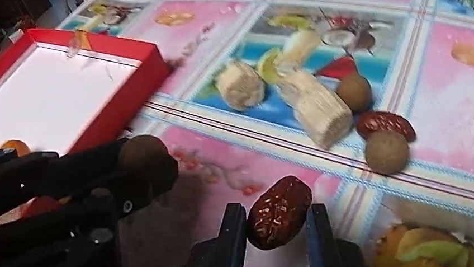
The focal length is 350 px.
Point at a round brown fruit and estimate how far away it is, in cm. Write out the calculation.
Location: (386, 153)
Opposite edges: (387, 130), (387, 175)
Size in pixels = 175 - 130 = 45 px
Actual size ≈ 2.2 cm
Distance from the camera = focal length × actual size / size in pixels = 350 × 2.2 / 45 = 17.1 cm
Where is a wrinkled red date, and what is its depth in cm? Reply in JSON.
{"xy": [278, 214], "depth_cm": 11.3}
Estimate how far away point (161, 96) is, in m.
0.25
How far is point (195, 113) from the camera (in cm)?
23.0
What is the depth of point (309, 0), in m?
0.29
